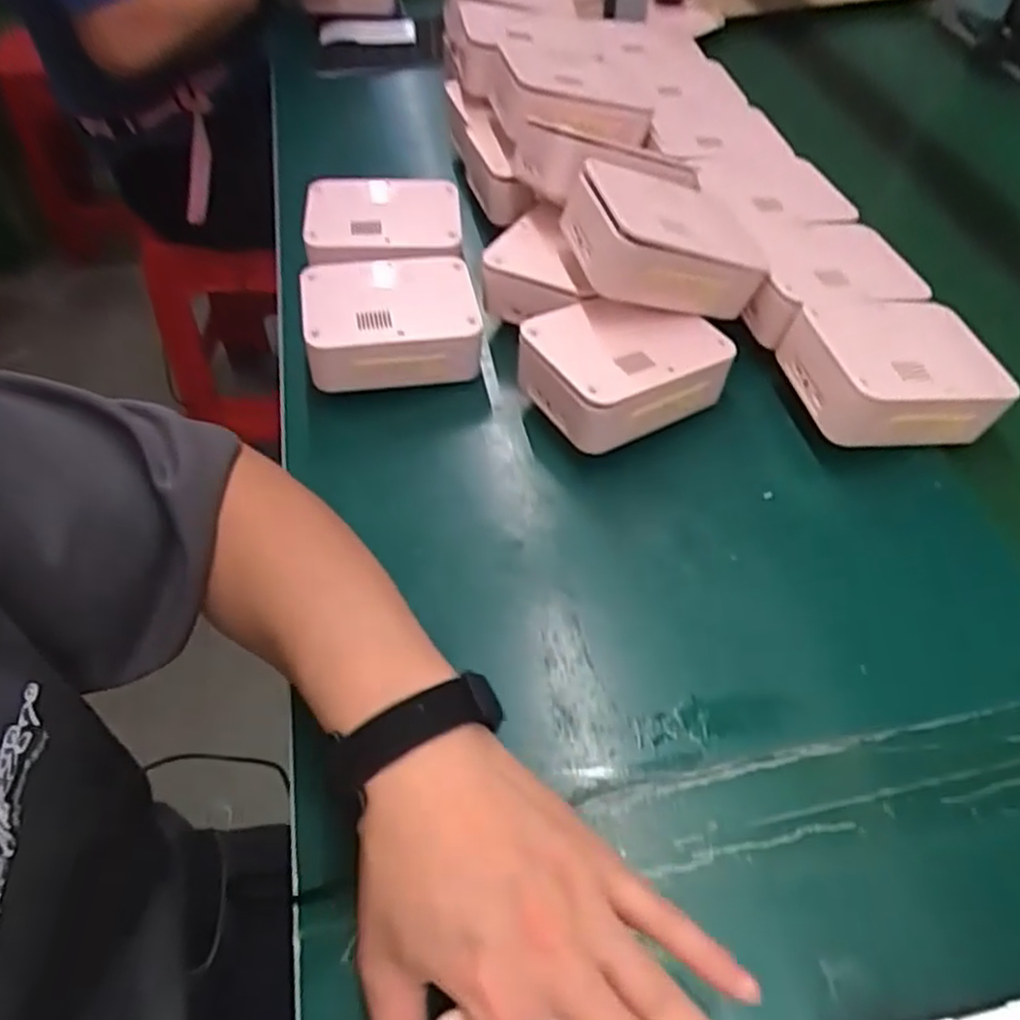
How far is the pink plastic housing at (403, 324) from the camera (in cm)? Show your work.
Edges: (301, 324), (484, 324)
Actual size: about 14.2 cm
Size in the image = 484 - 301 = 183 px
Focal length: about 750 px
Depth = focal length * actual size / size in the image = 750 * 14.2 / 183 = 58.2 cm
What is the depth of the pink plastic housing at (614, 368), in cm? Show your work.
Edges: (518, 359), (734, 359)
Actual size: about 15.5 cm
Size in the image = 734 - 518 = 216 px
Depth = focal length * actual size / size in the image = 750 * 15.5 / 216 = 53.8 cm
